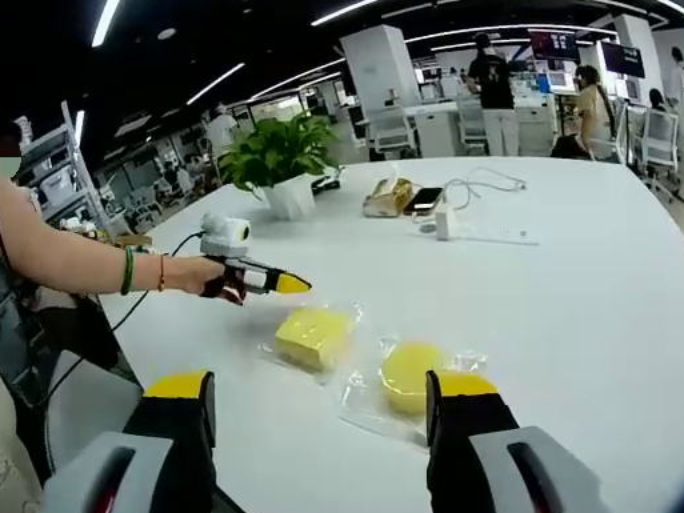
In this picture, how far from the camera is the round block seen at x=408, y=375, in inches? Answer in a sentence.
From the viewpoint of this photo, the round block seen at x=408, y=375 is 10.7 in away.

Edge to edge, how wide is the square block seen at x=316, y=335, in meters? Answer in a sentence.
For the square block seen at x=316, y=335, the width is 0.106 m.

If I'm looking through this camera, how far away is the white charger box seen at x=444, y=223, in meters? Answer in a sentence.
The white charger box seen at x=444, y=223 lies at roughly 0.516 m from the camera.

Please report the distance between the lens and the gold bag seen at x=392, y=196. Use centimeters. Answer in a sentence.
The camera sees the gold bag seen at x=392, y=196 at a depth of 66.8 cm.

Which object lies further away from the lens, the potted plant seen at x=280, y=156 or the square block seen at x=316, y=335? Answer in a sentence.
Of the potted plant seen at x=280, y=156 and the square block seen at x=316, y=335, the camera is farther from the potted plant.

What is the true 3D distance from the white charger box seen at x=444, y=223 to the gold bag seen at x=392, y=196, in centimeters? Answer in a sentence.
The white charger box seen at x=444, y=223 and the gold bag seen at x=392, y=196 sit about 18.4 cm from each other.

